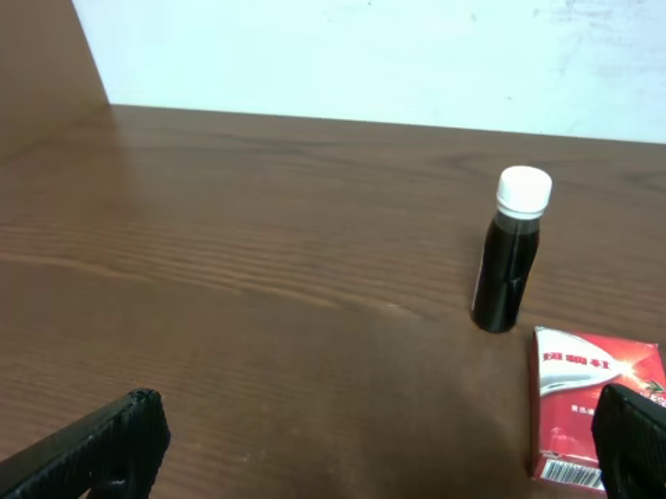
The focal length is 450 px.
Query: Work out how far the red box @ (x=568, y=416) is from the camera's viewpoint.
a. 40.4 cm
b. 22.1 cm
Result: b
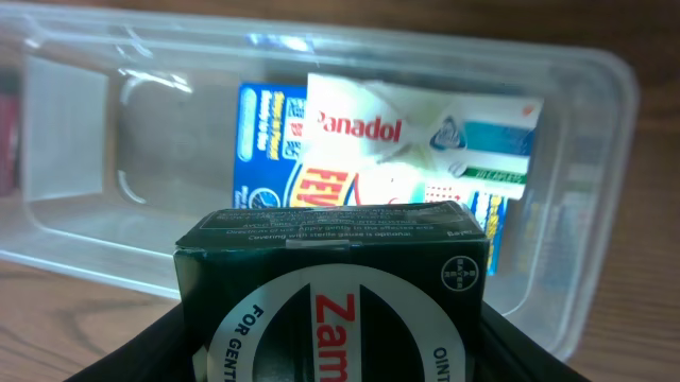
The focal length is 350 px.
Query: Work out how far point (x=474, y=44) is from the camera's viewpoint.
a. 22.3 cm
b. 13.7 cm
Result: a
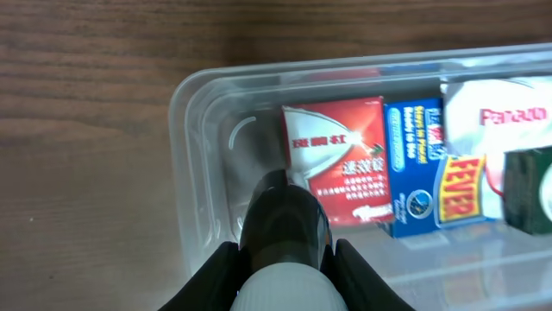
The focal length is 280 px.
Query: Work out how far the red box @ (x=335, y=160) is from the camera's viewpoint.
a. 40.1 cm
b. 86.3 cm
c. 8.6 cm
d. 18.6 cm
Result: d
